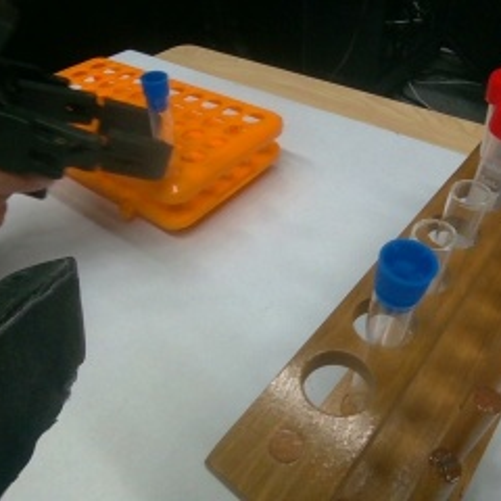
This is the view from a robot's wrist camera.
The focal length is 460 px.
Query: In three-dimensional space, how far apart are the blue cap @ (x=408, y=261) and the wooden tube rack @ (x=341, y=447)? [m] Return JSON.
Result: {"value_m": 0.057}
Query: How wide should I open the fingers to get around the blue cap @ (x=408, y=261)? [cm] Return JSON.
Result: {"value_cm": 1.6}
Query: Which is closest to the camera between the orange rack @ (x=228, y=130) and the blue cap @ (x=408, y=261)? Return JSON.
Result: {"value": "blue cap"}
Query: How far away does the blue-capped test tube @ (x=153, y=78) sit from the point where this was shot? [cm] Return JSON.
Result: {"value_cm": 26.6}
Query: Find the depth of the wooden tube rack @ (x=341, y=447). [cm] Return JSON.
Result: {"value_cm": 13.0}
